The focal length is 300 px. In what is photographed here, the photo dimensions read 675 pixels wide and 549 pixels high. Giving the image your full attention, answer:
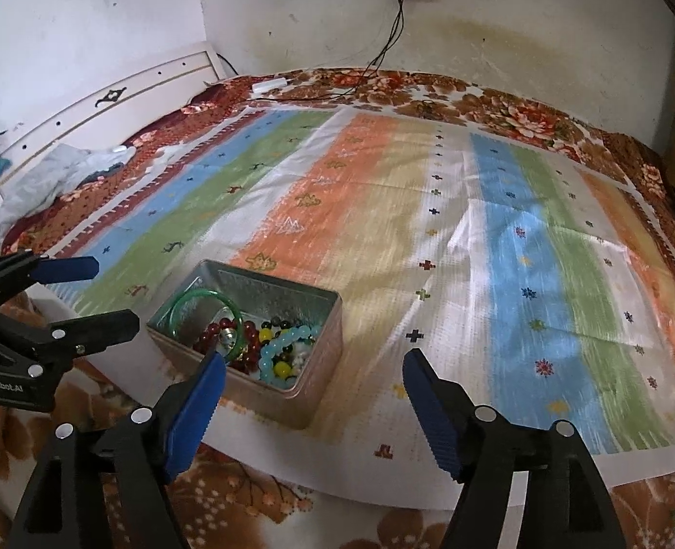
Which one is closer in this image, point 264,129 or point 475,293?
point 475,293

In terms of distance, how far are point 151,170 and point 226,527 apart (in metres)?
0.733

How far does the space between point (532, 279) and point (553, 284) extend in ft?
0.112

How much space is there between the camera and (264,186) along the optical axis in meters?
0.484

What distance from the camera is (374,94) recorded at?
880mm

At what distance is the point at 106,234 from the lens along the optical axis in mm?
405

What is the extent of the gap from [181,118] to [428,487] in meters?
1.162

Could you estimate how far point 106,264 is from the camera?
0.351 m

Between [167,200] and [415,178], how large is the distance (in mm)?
453

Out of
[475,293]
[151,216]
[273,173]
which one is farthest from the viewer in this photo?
[273,173]

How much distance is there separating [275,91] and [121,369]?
109.0cm

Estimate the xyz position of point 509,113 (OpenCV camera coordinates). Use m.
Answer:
(0.583, -0.537, 0.765)

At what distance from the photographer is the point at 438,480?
0.535 feet

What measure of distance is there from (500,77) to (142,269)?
1.222 meters

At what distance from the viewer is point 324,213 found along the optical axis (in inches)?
16.83

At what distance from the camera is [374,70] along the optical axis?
0.967 meters

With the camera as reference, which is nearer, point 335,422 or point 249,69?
point 335,422

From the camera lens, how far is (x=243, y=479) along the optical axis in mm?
179

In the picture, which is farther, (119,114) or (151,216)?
(119,114)

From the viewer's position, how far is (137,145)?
0.709 meters

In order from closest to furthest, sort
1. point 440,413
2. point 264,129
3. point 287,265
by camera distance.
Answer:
point 440,413, point 287,265, point 264,129

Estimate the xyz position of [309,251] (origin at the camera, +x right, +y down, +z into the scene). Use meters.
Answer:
(-0.034, -0.028, 0.367)

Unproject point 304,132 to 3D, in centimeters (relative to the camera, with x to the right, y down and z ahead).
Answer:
(-7.8, -35.0, 67.0)
